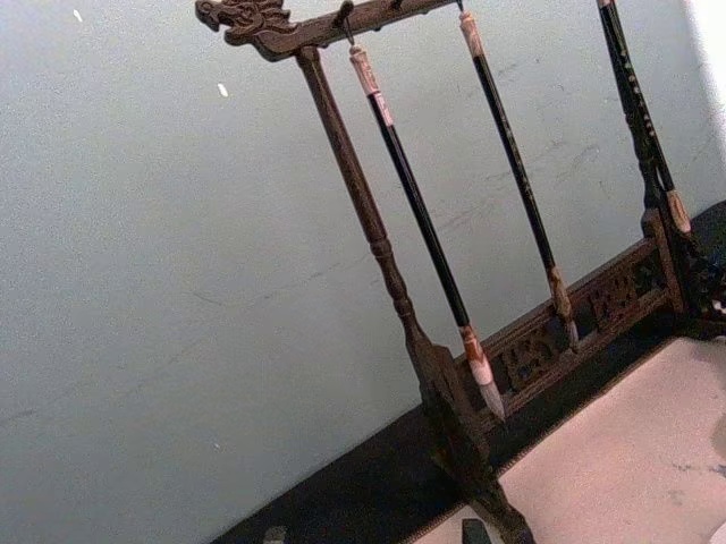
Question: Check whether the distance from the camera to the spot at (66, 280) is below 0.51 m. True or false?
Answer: true

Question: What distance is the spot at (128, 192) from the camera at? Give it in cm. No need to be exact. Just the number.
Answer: 35

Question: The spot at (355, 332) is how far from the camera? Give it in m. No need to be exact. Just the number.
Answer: 0.42

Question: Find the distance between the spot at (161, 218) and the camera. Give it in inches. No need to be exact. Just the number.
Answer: 14

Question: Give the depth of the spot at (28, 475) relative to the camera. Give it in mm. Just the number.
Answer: 333

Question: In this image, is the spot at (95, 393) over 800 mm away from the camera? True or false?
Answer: false

